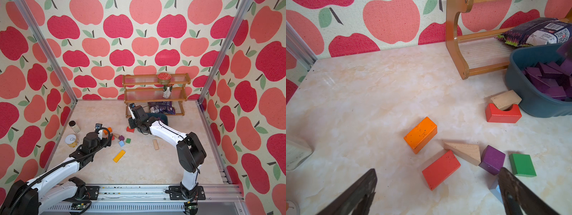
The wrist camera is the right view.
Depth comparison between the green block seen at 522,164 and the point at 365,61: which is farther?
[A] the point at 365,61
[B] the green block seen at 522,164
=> A
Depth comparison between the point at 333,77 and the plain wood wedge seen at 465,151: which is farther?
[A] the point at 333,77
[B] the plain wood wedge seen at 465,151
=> A
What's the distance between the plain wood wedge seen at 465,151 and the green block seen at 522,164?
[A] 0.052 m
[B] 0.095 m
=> B
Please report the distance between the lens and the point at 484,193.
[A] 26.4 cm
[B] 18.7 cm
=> B
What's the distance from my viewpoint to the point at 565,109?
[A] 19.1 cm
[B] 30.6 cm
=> A
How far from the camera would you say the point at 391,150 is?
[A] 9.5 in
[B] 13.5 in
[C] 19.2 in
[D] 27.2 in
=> A
